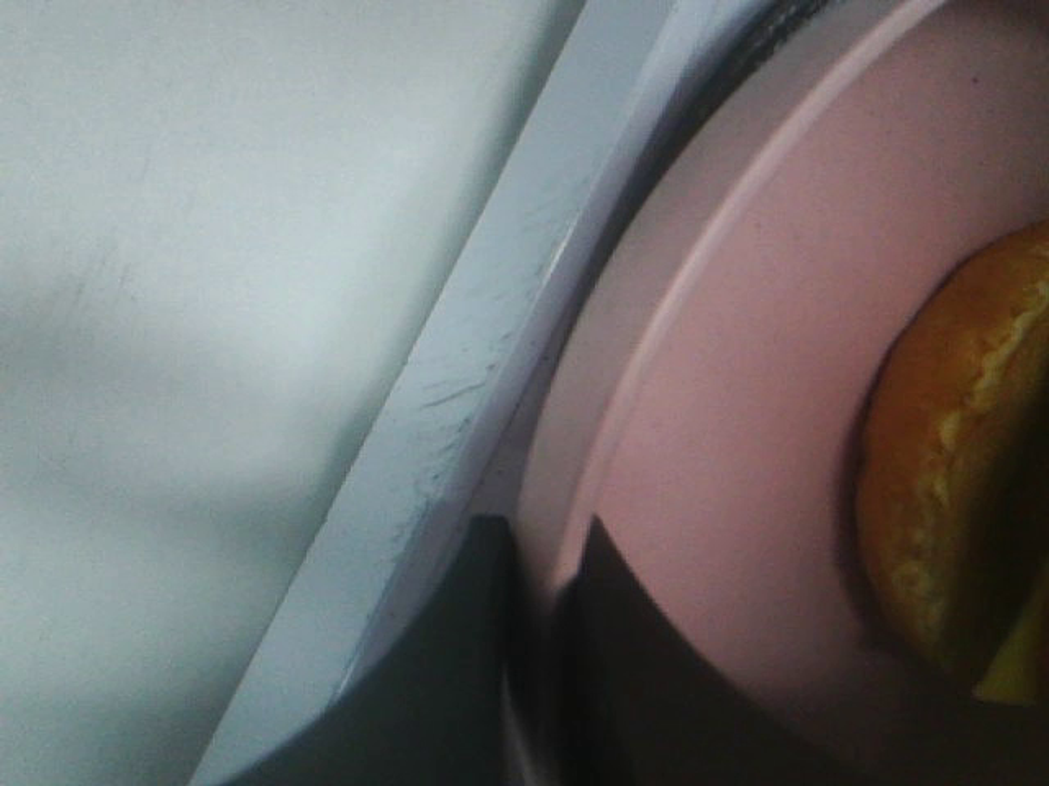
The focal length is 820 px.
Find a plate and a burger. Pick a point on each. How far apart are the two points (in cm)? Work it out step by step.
Plate: pixel (738, 377), depth ~ 12.4 cm
Burger: pixel (959, 493), depth ~ 13.1 cm
Gap in the image plane ~ 4.1 cm
Depth gap = 13.1 - 12.4 = 0.7 cm
Straight-line distance = sqrt(gap in the image plane**2 + depth gap**2) = sqrt(4.1**2 + 0.7**2) = 4.2 cm
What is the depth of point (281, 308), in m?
0.16
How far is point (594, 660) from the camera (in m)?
0.08
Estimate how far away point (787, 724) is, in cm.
14.4
